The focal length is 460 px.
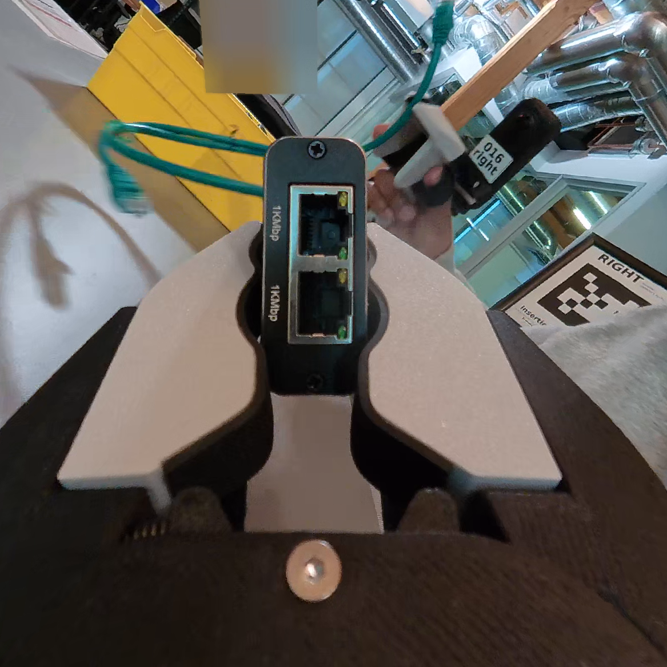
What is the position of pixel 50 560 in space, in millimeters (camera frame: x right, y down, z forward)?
(-34, 26, 59)

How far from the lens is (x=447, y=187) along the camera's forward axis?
0.374 meters

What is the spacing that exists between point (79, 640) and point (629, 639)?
0.176ft

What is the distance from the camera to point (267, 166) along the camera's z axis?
0.091m

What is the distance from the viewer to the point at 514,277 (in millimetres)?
4614

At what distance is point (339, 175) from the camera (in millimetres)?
92

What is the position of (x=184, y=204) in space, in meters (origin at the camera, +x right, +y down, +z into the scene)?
(-0.145, -0.131, 0.430)

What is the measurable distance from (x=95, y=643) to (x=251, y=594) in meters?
0.015

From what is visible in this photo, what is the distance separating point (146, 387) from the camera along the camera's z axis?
0.078m

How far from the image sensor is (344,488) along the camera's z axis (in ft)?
0.966

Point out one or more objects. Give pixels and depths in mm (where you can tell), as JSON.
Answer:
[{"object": "green cord", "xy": [191, 174]}, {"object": "small black switch", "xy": [314, 266], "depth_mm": 93}]

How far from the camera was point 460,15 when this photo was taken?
386.4cm

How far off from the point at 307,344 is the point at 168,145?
1.464 feet

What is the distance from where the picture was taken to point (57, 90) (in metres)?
0.362
